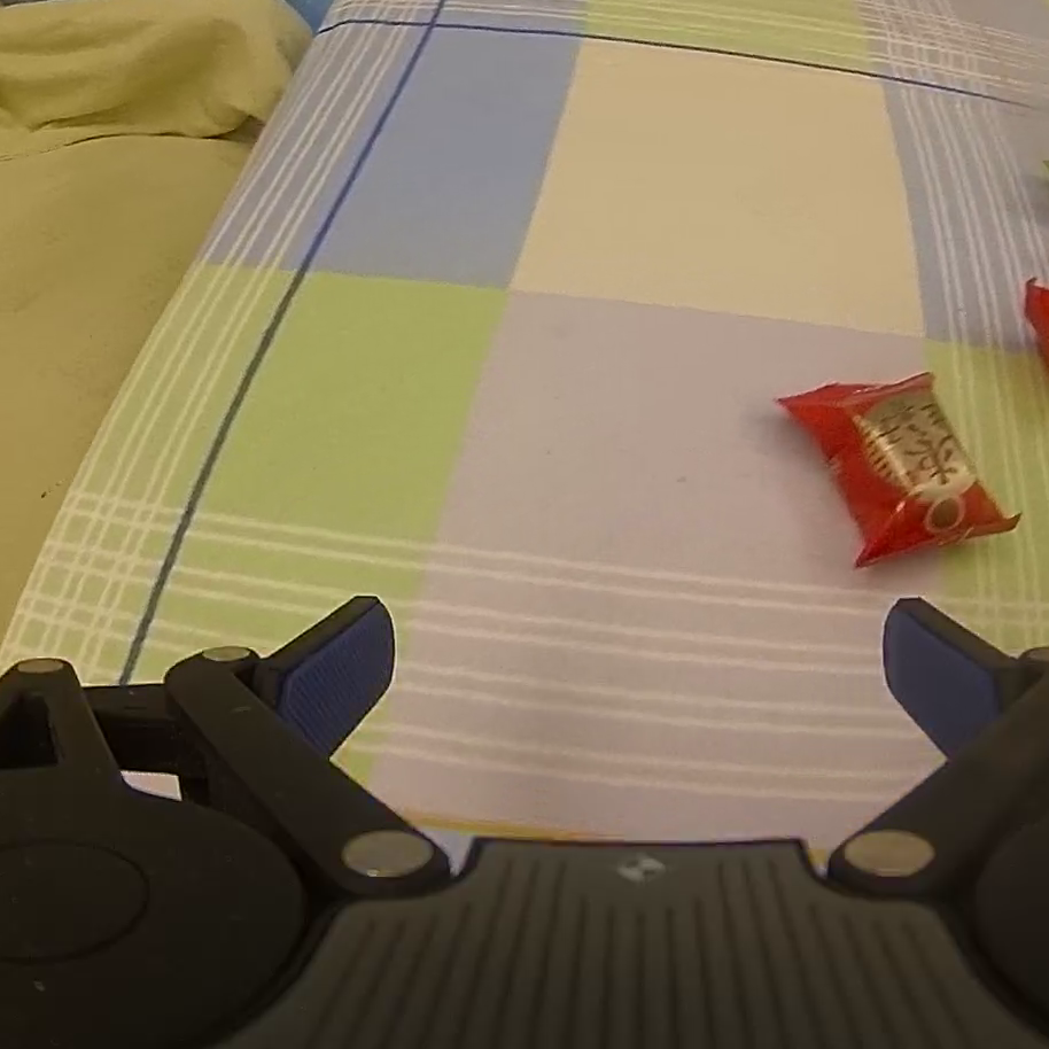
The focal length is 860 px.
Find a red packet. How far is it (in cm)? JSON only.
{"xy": [900, 468], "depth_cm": 22.4}
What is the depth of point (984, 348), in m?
0.293
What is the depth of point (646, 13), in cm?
41.0
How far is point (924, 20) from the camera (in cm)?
43.8
